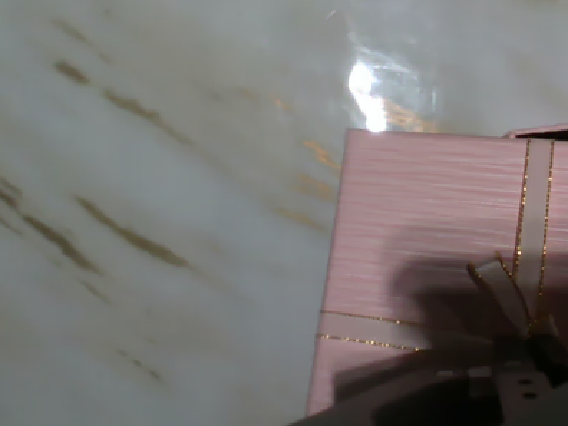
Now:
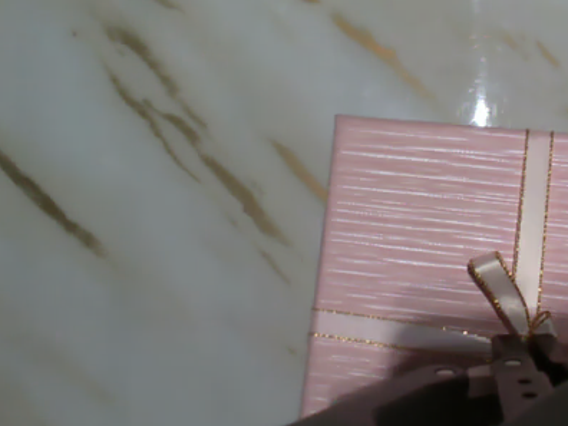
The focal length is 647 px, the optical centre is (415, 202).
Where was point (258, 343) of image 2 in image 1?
[92, 353]
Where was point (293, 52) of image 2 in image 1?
[80, 124]
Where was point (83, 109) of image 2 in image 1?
out of view
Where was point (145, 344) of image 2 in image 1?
[4, 368]
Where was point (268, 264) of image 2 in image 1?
[89, 292]
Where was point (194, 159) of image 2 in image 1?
[15, 220]
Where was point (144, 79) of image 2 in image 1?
out of view
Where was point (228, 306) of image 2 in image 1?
[63, 329]
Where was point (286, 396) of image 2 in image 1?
[120, 389]
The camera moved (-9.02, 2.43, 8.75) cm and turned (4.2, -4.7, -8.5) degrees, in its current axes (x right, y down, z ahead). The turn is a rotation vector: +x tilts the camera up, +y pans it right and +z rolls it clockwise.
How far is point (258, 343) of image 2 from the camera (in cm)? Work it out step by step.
Same point in image 1: (92, 353)
Lens distortion: small
Corrected for the turn = (92, 353) rotated by (-4.2, 4.7, 8.5) degrees = (129, 352)
Disparity in x = 129 - 258 = -129 px
Pixels from centre = 129 - 415 = -286 px
Depth = (focal length * move right - pixels from centre * move ahead) / disparity = (647 * (-9.02) - (-286) * 8.75) / (-129) = (-5835.94 - (-2502.5)) / (-129) = -3333.44 / (-129) = 25.8 cm
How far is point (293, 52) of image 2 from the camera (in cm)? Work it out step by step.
Same point in image 1: (80, 124)
Lens distortion: small
Corrected for the turn = (80, 124) rotated by (-4.2, 4.7, 8.5) degrees = (158, 131)
Disparity in x = 158 - 293 = -135 px
Pixels from centre = 158 - 415 = -257 px
Depth = (focal length * move right - pixels from centre * move ahead) / disparity = (647 * (-9.02) - (-257) * 8.75) / (-135) = (-5835.94 - (-2248.75)) / (-135) = -3587.19 / (-135) = 26.6 cm
